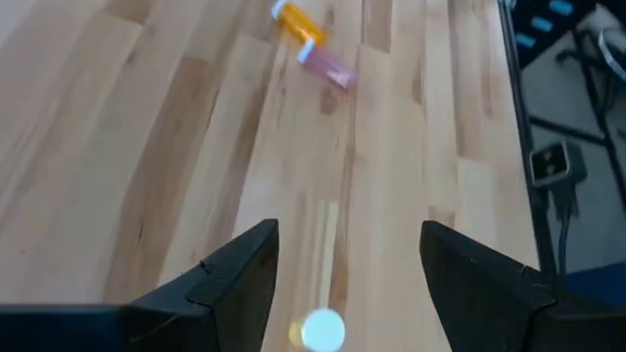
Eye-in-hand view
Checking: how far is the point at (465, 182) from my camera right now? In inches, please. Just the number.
15.0
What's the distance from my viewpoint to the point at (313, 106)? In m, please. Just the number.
0.365
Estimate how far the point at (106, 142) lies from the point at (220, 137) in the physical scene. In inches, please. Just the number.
3.6
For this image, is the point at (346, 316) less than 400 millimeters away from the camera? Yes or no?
yes
